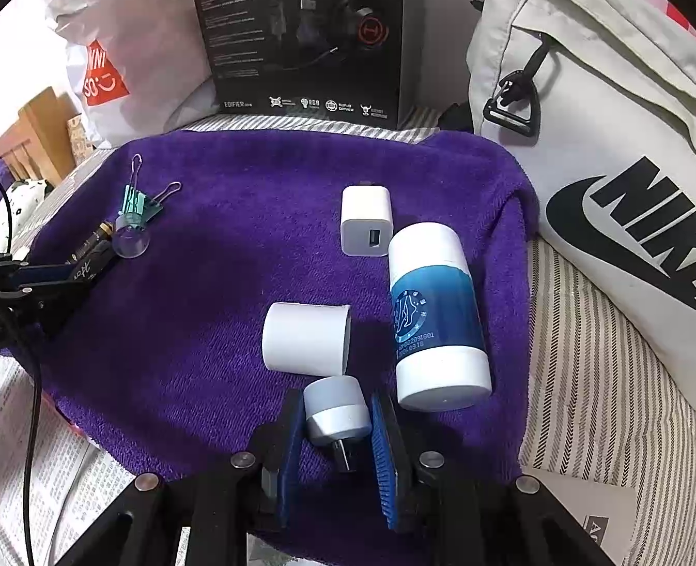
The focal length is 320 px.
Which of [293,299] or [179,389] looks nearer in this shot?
[179,389]

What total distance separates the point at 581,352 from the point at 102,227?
33.6 centimetres

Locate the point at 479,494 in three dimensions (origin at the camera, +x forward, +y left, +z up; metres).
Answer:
(0.063, -0.034, -0.053)

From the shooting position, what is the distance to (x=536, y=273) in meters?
0.171

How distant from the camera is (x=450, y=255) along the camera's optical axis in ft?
0.412

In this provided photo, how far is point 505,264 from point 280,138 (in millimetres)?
163

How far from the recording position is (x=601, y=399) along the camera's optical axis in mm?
121

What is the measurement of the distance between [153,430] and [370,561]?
0.360 feet

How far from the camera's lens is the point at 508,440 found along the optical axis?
85 millimetres

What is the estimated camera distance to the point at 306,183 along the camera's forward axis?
0.679ft

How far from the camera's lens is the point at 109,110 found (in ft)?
0.826

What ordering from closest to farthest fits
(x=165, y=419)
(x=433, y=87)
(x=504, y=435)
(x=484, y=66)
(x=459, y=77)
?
(x=504, y=435), (x=165, y=419), (x=484, y=66), (x=459, y=77), (x=433, y=87)

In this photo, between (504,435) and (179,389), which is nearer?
(504,435)

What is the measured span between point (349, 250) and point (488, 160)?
100mm

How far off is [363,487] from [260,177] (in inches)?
7.98

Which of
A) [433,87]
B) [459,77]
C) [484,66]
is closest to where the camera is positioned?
[484,66]

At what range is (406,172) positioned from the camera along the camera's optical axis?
187 mm

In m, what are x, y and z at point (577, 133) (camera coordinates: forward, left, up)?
(0.122, -0.120, 0.083)

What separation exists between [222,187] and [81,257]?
0.122 meters

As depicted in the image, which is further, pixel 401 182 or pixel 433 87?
pixel 433 87

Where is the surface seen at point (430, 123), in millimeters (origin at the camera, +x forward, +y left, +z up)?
(289, -84, 164)

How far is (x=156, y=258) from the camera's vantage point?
17.9 cm

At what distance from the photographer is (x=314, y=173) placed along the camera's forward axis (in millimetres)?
205
